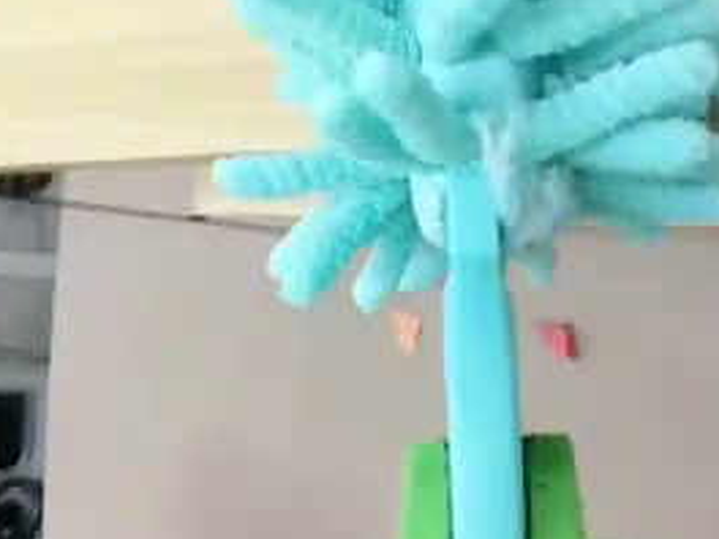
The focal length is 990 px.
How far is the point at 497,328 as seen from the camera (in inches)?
5.20

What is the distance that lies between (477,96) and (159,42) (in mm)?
144

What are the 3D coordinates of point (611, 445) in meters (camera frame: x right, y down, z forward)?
(0.135, 0.095, 0.516)

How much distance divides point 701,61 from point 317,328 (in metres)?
0.548

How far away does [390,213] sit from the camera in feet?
0.483

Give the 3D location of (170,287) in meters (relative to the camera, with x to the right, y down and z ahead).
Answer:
(-0.148, 0.014, 0.765)

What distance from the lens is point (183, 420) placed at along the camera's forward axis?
29.33 inches

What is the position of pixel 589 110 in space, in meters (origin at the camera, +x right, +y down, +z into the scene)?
(0.030, -0.021, 0.127)

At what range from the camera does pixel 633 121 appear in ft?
0.429

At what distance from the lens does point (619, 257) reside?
52.0 cm

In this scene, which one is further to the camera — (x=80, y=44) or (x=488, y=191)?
(x=80, y=44)

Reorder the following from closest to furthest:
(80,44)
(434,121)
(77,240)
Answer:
(434,121) → (80,44) → (77,240)

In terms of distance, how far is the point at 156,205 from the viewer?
78.5cm

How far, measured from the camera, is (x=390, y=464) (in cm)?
61.2

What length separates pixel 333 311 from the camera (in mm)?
651

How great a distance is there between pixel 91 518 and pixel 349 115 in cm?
77.0

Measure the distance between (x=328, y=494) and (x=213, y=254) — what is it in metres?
0.204

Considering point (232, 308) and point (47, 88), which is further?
point (232, 308)

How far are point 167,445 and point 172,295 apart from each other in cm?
11.8

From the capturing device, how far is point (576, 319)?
534 millimetres

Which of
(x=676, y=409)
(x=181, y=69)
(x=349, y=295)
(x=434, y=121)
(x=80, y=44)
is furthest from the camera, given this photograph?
(x=349, y=295)

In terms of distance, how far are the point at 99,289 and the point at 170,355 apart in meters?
0.113

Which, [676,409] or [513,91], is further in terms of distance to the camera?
[676,409]
